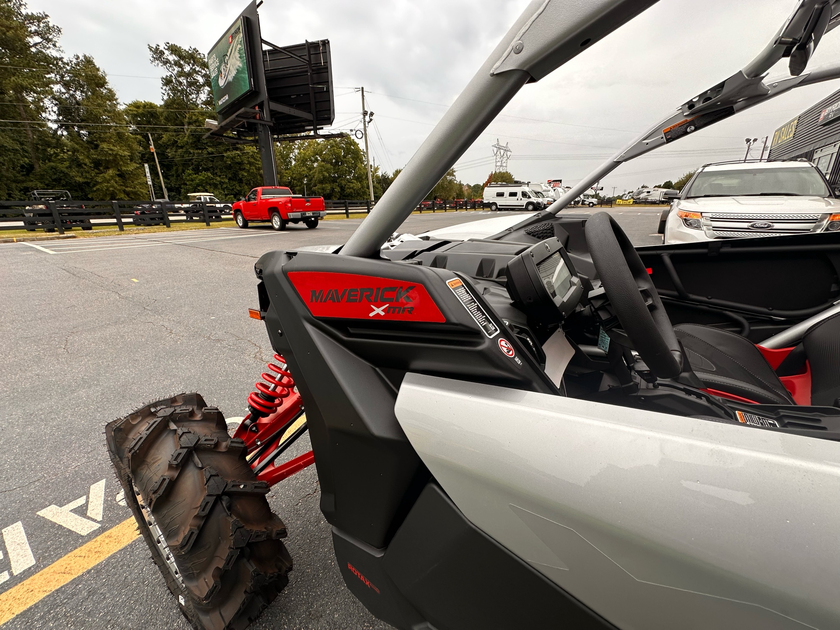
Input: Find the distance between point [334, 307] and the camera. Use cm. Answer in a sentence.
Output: Point [334, 307] appears at a camera distance of 92.4 centimeters.
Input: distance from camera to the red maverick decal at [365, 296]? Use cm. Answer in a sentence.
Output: The red maverick decal at [365, 296] lies at roughly 90.9 centimeters from the camera.
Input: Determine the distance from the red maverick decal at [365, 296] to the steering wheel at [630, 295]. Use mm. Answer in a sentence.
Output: A straight line from the red maverick decal at [365, 296] to the steering wheel at [630, 295] would be 525 millimeters long.
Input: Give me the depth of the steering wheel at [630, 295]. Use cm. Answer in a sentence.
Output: Seen from the camera, the steering wheel at [630, 295] lies at a depth of 90.0 centimeters.
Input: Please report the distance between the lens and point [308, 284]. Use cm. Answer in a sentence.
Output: In this image, the depth of point [308, 284] is roughly 93.5 centimeters.
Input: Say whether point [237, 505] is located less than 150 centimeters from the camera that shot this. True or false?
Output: true
